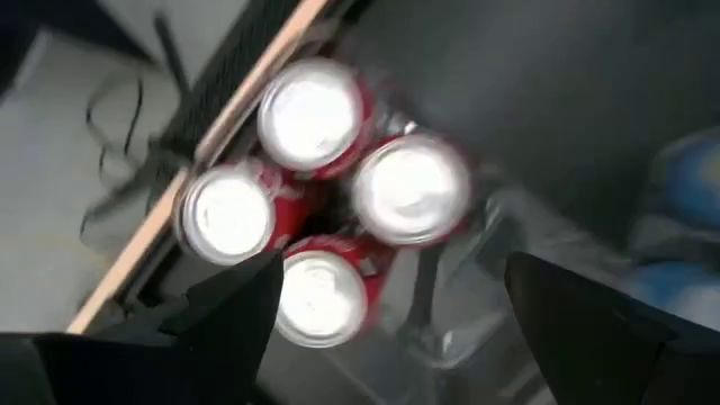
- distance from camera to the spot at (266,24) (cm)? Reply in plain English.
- The depth of the spot at (266,24) is 28.2 centimetres.
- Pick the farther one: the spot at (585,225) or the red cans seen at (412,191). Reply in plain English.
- Out of the spot at (585,225) and the red cans seen at (412,191), the one further from the camera is the spot at (585,225).
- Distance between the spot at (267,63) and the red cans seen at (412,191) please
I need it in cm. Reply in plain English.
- A straight line from the spot at (267,63) to the red cans seen at (412,191) would be 17.9 centimetres long.
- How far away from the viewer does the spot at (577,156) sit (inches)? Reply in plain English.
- Relative to the camera, the spot at (577,156) sits at a depth of 11.2 inches.
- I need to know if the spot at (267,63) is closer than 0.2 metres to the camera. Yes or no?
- No.
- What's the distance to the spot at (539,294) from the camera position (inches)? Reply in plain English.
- The distance between the lens and the spot at (539,294) is 3.5 inches.
